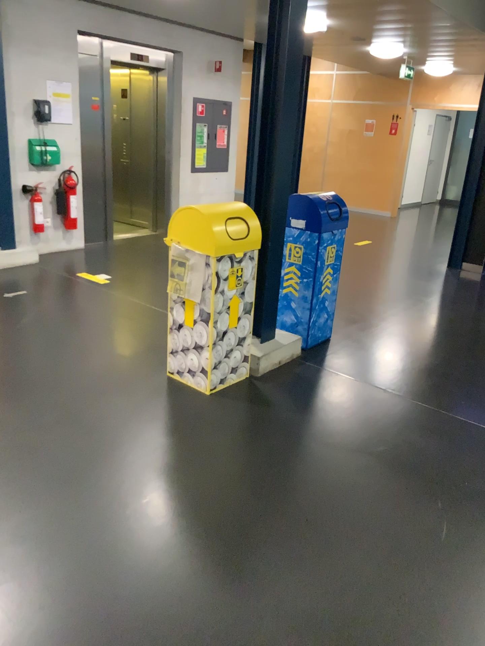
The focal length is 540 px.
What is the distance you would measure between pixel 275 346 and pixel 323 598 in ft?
6.70

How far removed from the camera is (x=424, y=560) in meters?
2.01

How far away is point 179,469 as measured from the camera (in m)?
2.44

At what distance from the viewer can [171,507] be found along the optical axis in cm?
219

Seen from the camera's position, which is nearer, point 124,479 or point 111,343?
point 124,479

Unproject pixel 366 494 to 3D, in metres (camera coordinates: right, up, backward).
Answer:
(0.54, -0.78, -2.35)

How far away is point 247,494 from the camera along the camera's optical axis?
2301 millimetres

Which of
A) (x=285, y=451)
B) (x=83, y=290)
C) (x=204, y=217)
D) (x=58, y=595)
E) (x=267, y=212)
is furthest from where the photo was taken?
(x=83, y=290)

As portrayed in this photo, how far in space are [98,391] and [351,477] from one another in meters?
1.47

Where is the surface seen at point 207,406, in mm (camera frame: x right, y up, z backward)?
(-191, -502, -3006)

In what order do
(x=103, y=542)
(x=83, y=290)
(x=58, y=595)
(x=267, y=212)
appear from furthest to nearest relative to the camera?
(x=83, y=290) > (x=267, y=212) > (x=103, y=542) > (x=58, y=595)

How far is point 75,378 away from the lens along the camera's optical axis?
319 cm

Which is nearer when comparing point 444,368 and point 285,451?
point 285,451

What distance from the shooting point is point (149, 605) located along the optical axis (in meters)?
1.74

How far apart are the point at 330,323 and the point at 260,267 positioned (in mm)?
969

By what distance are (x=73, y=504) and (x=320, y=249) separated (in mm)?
2292

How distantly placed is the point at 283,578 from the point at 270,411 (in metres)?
1.17

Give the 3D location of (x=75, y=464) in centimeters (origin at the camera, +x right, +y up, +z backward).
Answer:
(-74, -66, -241)

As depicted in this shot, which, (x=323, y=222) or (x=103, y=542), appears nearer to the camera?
(x=103, y=542)

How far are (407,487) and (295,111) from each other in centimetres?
212

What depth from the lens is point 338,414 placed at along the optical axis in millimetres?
3002

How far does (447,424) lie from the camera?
2975mm

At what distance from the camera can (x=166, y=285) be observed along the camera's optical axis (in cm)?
319
